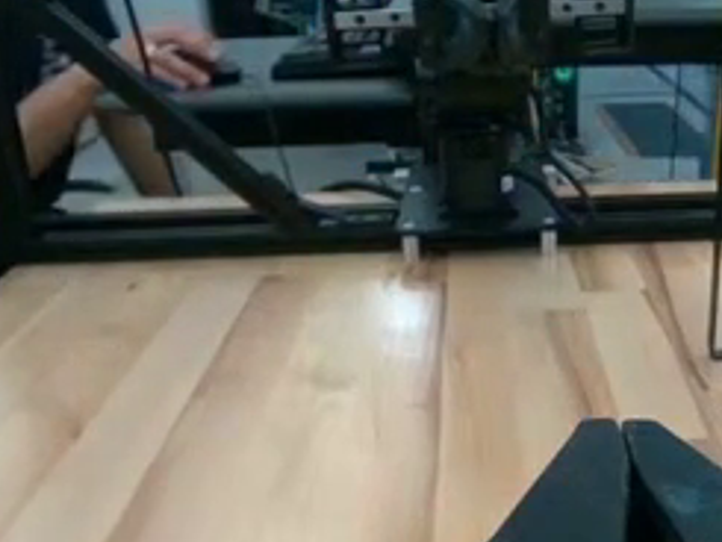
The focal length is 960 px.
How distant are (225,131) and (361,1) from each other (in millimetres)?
565

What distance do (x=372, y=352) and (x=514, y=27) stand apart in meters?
0.206

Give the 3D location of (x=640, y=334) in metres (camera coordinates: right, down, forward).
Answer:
(0.172, 0.039, 0.571)

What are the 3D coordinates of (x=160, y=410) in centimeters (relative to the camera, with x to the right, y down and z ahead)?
(-10.3, 7.5, 53.8)

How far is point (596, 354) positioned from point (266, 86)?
0.696m

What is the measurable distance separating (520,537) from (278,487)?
0.390 metres

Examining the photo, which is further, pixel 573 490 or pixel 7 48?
pixel 7 48

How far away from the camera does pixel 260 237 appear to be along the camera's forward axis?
0.772m

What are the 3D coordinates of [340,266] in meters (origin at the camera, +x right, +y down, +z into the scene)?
(-0.012, -0.003, 0.732)

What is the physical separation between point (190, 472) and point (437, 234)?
12.43 inches

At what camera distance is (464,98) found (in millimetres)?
709

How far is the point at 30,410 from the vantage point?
1.816 feet

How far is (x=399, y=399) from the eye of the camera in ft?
1.724

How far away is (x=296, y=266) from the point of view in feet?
2.428

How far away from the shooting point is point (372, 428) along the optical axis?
1.628 ft

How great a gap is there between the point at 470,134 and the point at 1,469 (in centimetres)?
39.7

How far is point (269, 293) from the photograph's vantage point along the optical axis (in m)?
0.696

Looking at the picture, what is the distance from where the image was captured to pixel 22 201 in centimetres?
78.4

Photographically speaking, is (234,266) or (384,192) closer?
(234,266)

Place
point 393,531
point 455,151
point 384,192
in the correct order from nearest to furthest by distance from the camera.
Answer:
point 393,531 < point 455,151 < point 384,192

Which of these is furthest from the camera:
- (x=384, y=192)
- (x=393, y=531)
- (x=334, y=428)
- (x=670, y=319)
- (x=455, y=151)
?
(x=384, y=192)

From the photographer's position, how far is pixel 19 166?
30.59 inches

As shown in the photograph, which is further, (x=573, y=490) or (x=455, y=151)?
(x=455, y=151)
